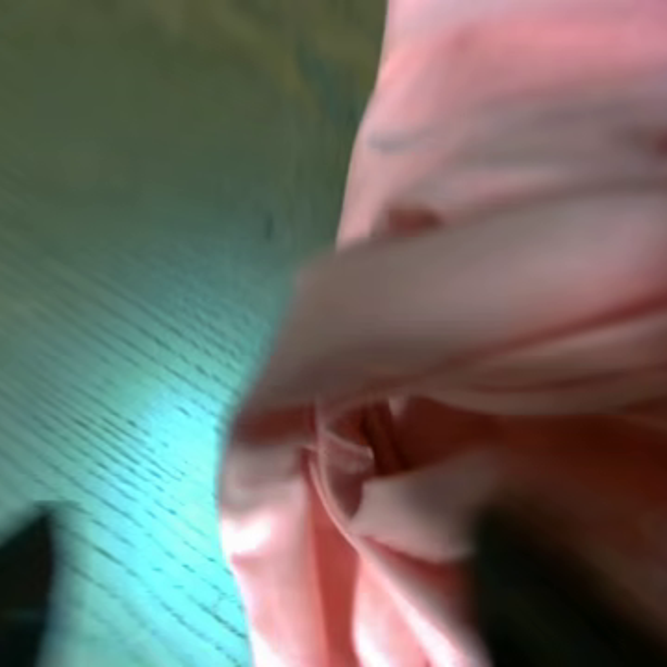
The lateral correction needed for the pink cloth @ (573,334) is to the right.
The along-axis distance from the fingertips to the pink cloth @ (573,334) works out to 4 cm.
In the camera picture, the jaws need to travel toward the pink cloth @ (573,334) by going up.
